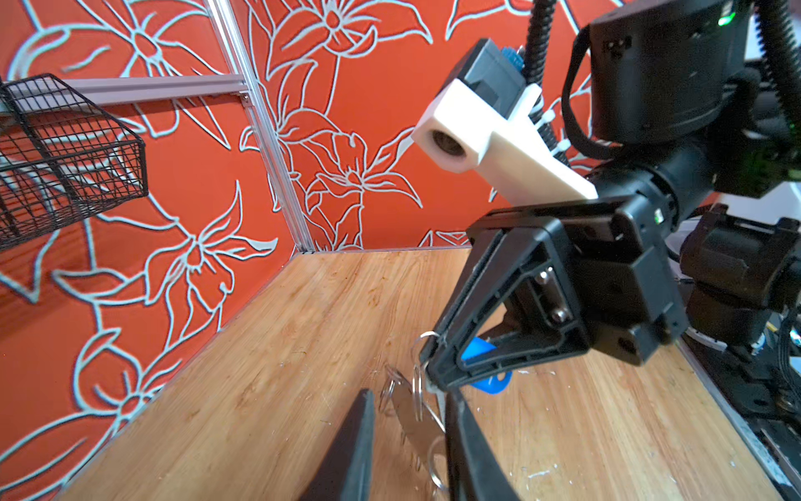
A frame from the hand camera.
Sideways adjustment for the blue-tagged key seen at (491,385)?

Right by 4.5cm.

Forward gap along the gripper's pointing direction between gripper tips and the blue-tagged key seen at (491,385)?

3.6cm.

